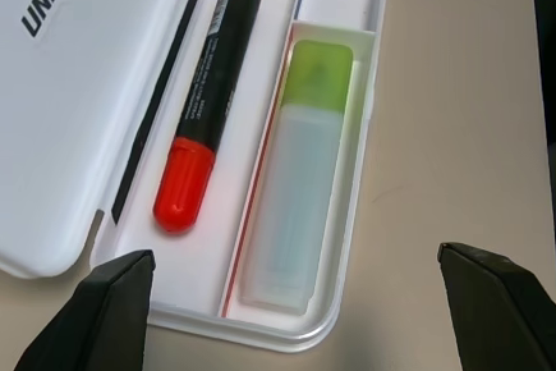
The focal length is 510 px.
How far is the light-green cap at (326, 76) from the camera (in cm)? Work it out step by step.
Actual size ≈ 2.5 cm
Endpoints: (288, 71), (349, 80)
Size in pixels = √((349 - 288)² + (80 - 71)²) = 62 px
Distance from the camera = focal length × actual size / size in pixels = 510 × 2.5 / 62 = 20.6 cm
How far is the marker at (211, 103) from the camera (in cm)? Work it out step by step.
Actual size ≈ 1.6 cm
Endpoints: (188, 97), (228, 109)
Size in pixels = √((228 - 188)² + (109 - 97)²) = 42 px
Distance from the camera = focal length × actual size / size in pixels = 510 × 1.6 / 42 = 19.4 cm
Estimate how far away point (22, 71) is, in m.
0.155
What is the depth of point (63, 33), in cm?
17.0
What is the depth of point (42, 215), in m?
0.160
